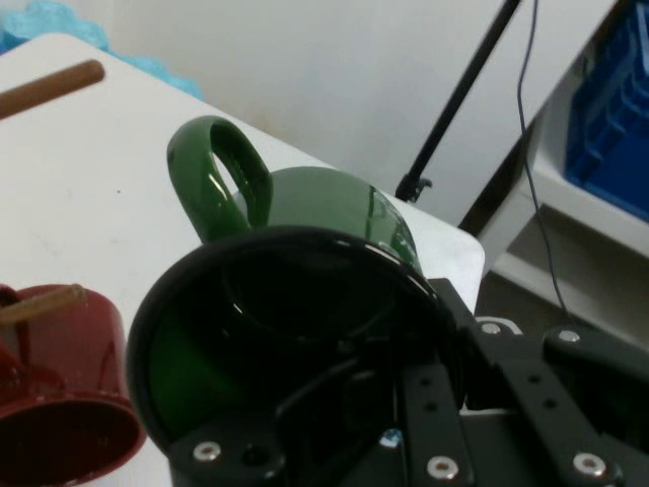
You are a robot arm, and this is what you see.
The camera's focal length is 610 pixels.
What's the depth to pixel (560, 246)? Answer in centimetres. 176.0 centimetres
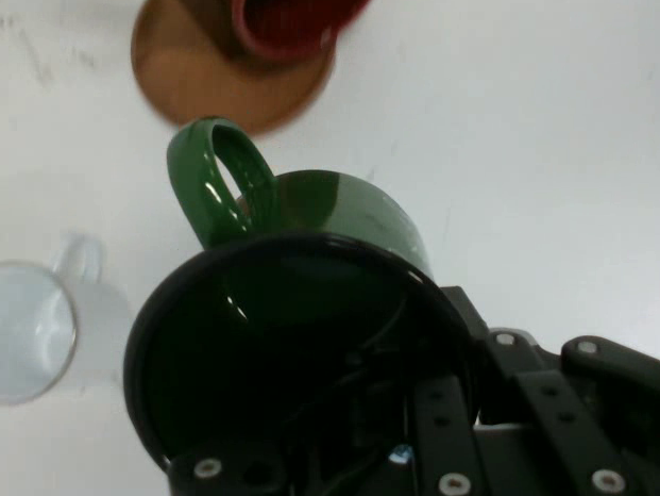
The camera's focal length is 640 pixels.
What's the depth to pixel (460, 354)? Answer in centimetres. 15.0 centimetres
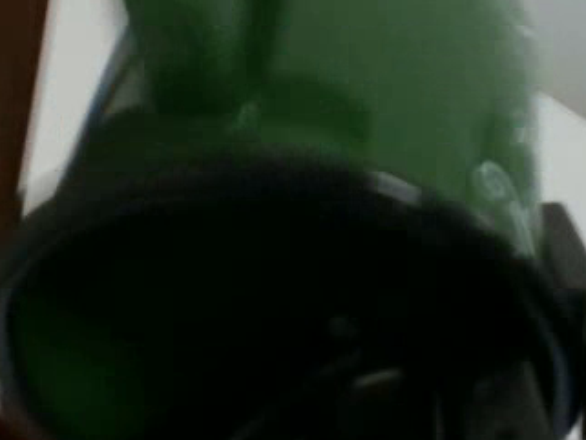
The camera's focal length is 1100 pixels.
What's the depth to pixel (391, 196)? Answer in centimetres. 13.5 centimetres
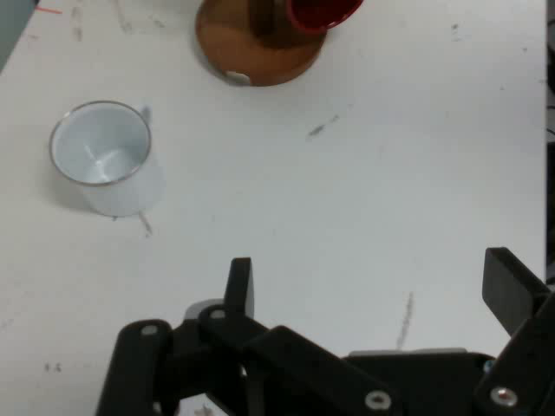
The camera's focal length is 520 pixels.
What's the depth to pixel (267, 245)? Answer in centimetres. 49.0 centimetres
